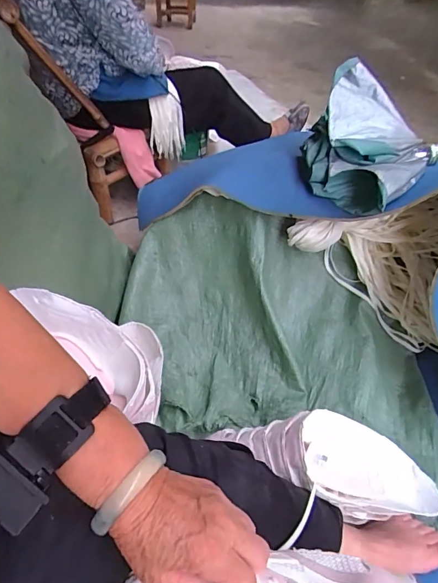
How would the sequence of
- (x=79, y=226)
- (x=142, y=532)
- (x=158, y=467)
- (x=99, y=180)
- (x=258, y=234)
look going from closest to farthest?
1. (x=142, y=532)
2. (x=158, y=467)
3. (x=79, y=226)
4. (x=258, y=234)
5. (x=99, y=180)

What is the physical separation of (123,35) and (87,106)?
7.99 inches

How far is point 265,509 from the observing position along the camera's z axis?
37.1cm

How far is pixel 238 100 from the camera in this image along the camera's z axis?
137.7cm

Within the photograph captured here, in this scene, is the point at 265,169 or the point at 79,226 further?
the point at 265,169

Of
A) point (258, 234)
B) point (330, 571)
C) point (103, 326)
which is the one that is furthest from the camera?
point (258, 234)

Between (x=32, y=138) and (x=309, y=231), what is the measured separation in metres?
0.490

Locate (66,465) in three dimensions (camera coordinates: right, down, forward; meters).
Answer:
(-0.099, 0.113, 0.261)

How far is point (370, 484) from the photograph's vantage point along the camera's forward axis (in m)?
0.607

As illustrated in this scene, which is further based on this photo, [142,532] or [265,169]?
[265,169]

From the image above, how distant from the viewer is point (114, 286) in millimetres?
893

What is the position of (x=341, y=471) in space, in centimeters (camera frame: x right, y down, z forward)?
(18.6, 27.3, 61.8)

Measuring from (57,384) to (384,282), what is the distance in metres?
0.726

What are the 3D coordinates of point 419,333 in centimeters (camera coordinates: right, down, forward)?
(41.8, 8.9, 86.0)

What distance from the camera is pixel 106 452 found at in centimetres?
27.3

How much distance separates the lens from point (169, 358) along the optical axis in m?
0.840

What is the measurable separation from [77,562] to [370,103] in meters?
0.825

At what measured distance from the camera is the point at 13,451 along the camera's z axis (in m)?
0.267

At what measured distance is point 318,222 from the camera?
2.536 feet

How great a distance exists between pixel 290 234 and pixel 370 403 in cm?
36.1

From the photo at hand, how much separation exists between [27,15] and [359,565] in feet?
3.907

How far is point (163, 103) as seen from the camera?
1.140 m

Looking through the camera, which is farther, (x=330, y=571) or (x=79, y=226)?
(x=79, y=226)
